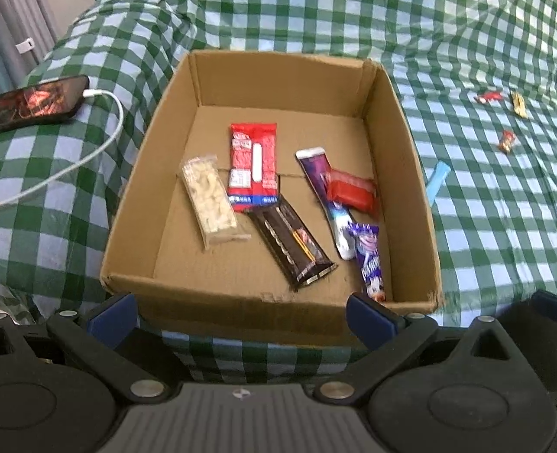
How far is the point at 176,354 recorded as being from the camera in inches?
13.40

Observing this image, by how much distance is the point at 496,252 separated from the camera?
0.380 metres

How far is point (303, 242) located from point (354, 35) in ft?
1.663

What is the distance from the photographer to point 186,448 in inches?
1.67

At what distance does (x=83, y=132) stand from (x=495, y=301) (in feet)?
1.775

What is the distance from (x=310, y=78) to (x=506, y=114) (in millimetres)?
472

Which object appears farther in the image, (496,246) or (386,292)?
(496,246)

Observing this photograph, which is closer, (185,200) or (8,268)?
(8,268)

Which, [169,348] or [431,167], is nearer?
[169,348]

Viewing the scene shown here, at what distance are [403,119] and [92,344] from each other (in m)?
0.357

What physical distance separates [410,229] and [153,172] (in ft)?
0.887

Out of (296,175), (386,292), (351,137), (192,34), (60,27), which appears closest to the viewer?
(386,292)

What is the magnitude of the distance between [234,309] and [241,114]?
0.318 m

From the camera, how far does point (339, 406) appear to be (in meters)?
0.056

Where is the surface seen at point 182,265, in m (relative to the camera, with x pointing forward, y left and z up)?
(0.338, 0.104, -0.042)

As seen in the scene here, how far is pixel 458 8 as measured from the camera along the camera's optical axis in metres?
0.527

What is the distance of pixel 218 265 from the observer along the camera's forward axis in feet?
1.114

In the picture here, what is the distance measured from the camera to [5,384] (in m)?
0.044

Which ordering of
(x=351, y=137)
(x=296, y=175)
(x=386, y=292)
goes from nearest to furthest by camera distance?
(x=386, y=292) < (x=296, y=175) < (x=351, y=137)

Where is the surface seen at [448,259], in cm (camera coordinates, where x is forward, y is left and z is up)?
(37.7, -22.2, -4.3)

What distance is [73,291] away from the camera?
25.7cm

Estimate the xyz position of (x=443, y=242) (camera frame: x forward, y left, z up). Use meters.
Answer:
(0.390, -0.221, -0.022)

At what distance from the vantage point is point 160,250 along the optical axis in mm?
344
